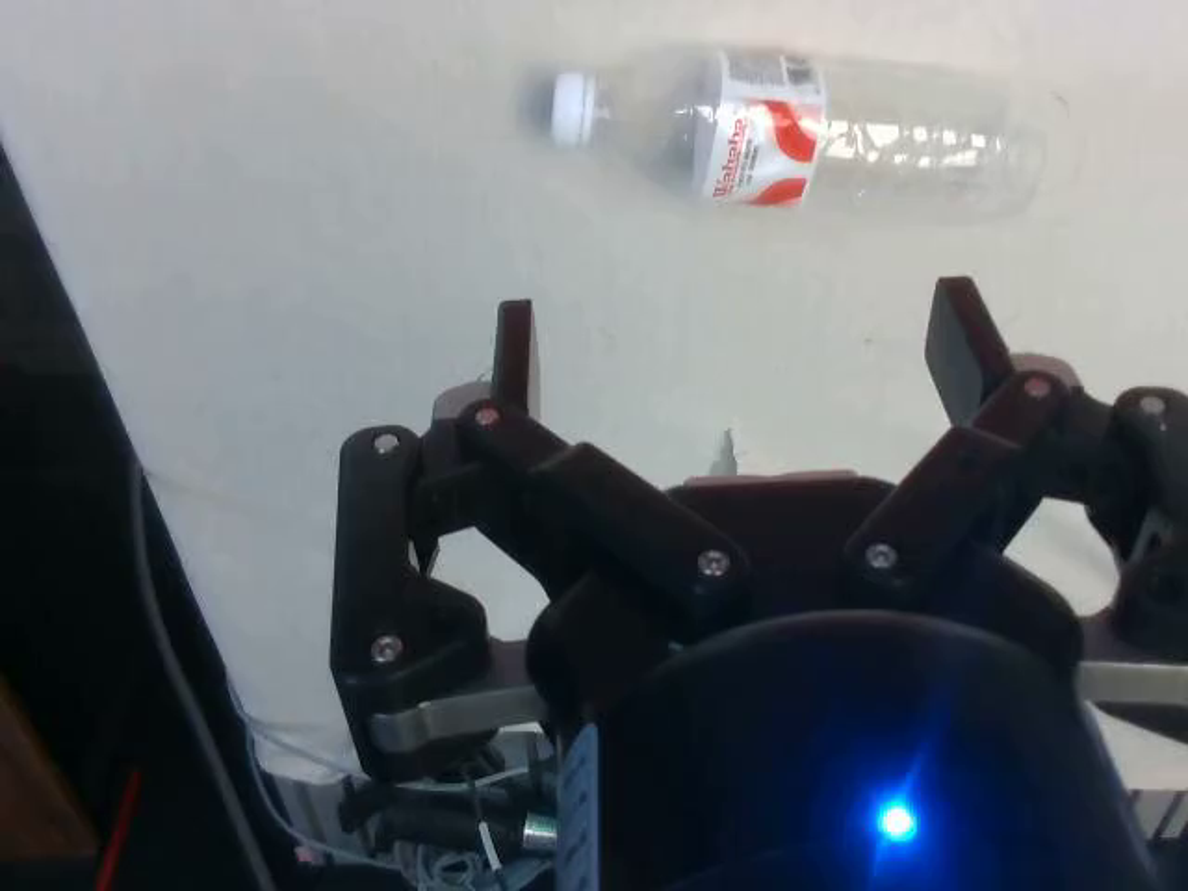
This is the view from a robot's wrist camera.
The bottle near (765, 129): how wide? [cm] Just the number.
6.7
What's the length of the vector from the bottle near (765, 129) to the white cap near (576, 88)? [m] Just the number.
0.088
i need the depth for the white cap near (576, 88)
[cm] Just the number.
51.5
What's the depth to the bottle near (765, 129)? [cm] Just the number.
50.6
